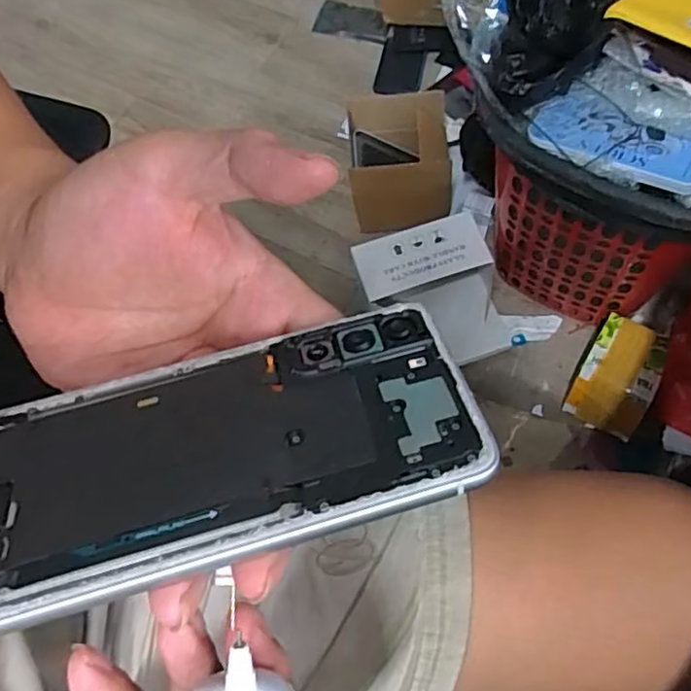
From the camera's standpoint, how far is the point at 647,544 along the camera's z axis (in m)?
0.333

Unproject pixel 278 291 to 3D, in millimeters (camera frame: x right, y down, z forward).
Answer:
(-23, -19, 224)

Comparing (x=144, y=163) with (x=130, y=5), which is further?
(x=130, y=5)

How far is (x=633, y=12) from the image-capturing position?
62.6cm

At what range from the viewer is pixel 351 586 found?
1.130 ft

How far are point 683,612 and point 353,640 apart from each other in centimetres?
17.0

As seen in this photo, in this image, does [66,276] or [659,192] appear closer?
[66,276]

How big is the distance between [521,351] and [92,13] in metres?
1.083

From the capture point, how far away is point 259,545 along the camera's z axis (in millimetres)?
163

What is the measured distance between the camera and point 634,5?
626 mm

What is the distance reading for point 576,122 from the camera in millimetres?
623

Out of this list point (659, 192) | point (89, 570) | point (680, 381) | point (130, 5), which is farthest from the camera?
point (130, 5)

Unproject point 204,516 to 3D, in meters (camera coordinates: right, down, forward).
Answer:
(-0.035, 0.043, 0.167)

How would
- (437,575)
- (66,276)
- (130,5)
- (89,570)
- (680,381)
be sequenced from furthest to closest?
(130,5) > (680,381) > (437,575) > (66,276) > (89,570)

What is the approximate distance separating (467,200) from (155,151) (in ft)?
2.769

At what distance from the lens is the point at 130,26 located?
4.178 feet

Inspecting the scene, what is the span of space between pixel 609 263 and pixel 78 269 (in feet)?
2.141

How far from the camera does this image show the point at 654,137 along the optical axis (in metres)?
0.597

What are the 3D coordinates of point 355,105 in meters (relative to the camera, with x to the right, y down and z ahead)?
(0.016, -0.358, 0.948)

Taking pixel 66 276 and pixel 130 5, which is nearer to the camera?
pixel 66 276

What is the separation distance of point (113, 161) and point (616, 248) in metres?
0.615

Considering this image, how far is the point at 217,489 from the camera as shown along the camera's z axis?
17.2 centimetres

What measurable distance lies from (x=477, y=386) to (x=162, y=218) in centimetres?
75.7
